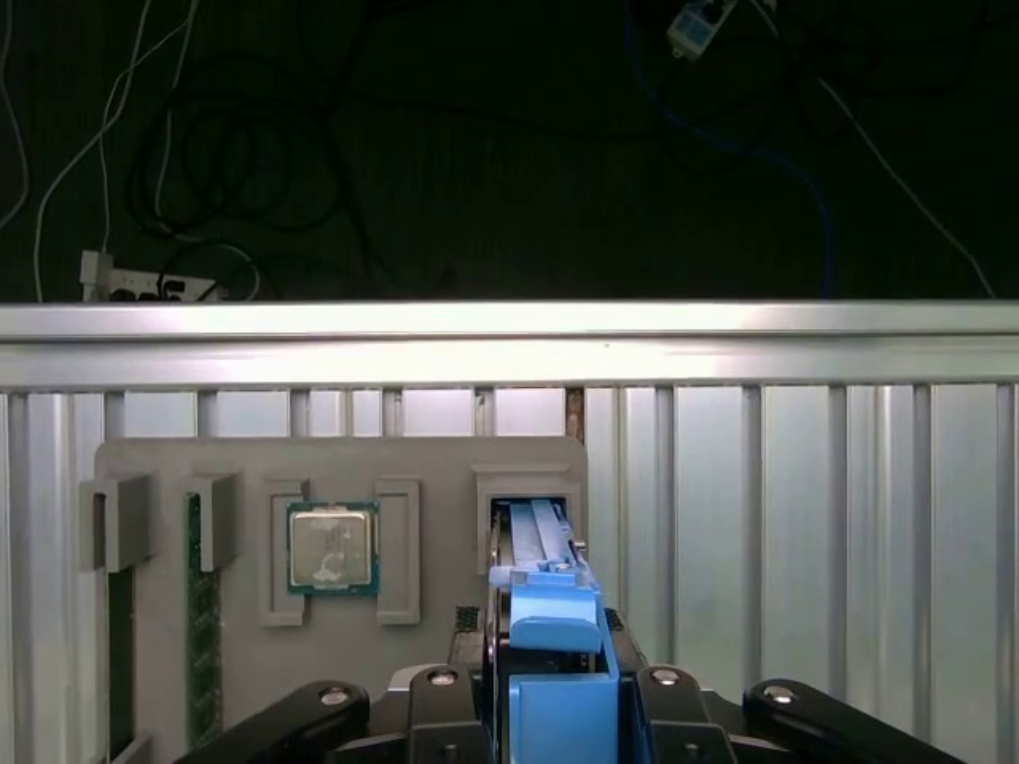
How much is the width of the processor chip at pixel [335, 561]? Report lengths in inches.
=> 1.4 inches
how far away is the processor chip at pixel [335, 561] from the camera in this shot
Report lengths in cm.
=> 25.3 centimeters
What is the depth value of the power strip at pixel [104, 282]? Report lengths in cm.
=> 105.9 centimeters
